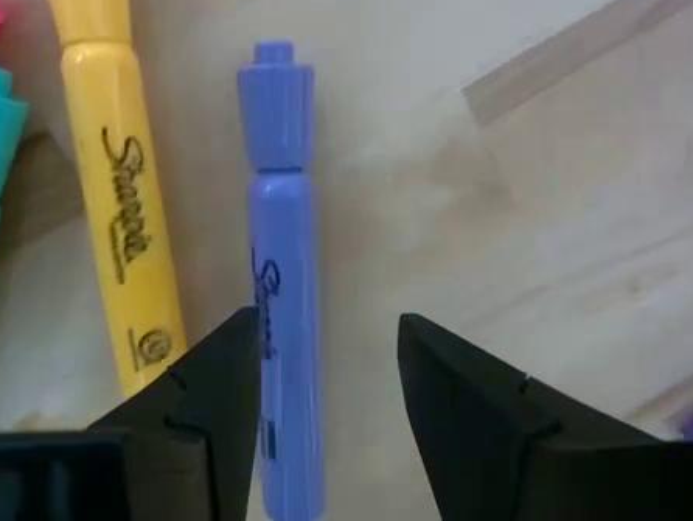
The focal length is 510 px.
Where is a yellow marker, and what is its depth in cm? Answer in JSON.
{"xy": [149, 347], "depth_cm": 11.7}
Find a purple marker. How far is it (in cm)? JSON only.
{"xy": [274, 80], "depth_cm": 11.1}
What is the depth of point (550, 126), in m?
0.133
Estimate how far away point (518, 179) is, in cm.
13.5
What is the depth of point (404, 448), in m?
0.146
